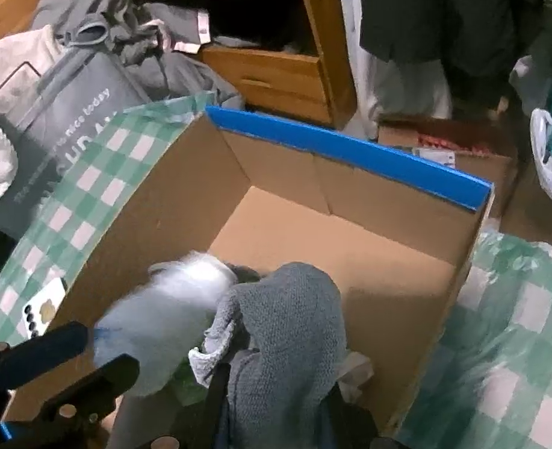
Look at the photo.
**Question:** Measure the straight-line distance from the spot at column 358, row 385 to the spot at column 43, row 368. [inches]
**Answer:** 7.5in

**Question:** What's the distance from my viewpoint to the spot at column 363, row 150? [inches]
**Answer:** 8.8in

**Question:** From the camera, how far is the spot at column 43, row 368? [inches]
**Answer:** 5.5in

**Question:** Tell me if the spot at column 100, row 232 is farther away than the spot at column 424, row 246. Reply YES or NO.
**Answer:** YES

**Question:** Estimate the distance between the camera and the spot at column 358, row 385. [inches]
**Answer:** 8.8in

